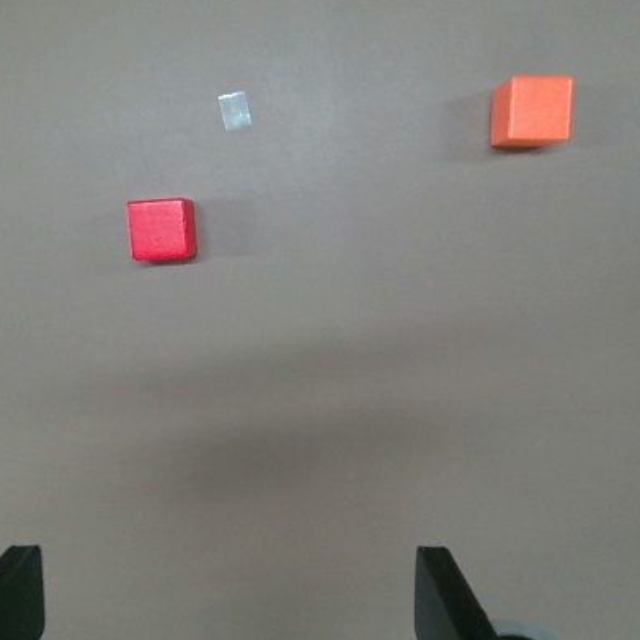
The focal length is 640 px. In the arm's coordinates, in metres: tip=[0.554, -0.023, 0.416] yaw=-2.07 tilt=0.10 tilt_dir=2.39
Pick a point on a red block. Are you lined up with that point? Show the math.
Red block: pixel (162, 229)
Spot straight below the gripper: (271, 305)
Gap right in the picture ≈ -0.089 m
Gap up in the picture ≈ 0.073 m
Picture right, in the arm's axes = (cos(yaw), sin(yaw)) = (cos(-2.07), sin(-2.07)) = (-0.479, -0.878)
Picture up, in the arm's axes = (-sin(yaw), cos(yaw)) = (0.878, -0.479)
Move = gap right · picture right + gap up · picture up = -0.089 · (-0.479, -0.878) + 0.073 · (0.878, -0.479) = (0.107, 0.043) m
Target = tip + move = (0.554, -0.023) + (0.107, 0.043) = (0.661, 0.020) m
Length of the move = √(0.107² + 0.043²) = 0.115 m
Lined up (within 0.02 m)? 0.115 ≥ 0.02, so no
